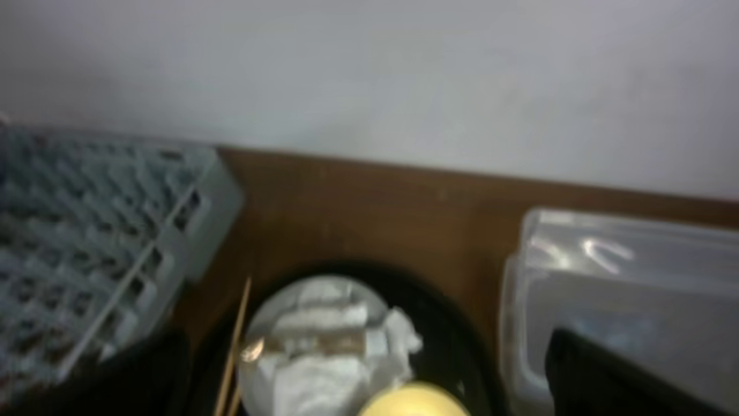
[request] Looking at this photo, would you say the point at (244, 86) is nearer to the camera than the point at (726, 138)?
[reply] Nope
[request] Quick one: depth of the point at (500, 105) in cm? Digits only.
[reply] 49.2
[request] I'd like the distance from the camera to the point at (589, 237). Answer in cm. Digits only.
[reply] 41.6
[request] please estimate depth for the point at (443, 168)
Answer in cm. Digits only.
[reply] 60.4
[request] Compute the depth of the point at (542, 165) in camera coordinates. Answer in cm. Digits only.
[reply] 54.9
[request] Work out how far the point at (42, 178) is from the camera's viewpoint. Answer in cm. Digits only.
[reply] 68.0
